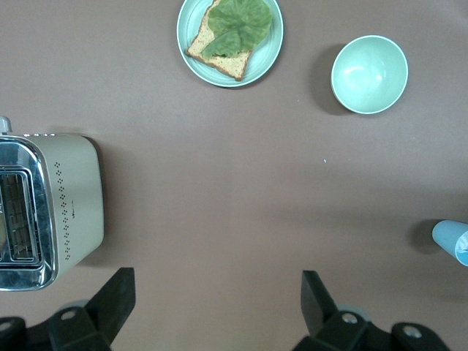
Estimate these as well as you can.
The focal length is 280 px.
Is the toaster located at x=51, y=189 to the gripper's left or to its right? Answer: Left
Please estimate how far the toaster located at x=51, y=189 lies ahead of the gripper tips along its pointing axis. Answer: 273 millimetres
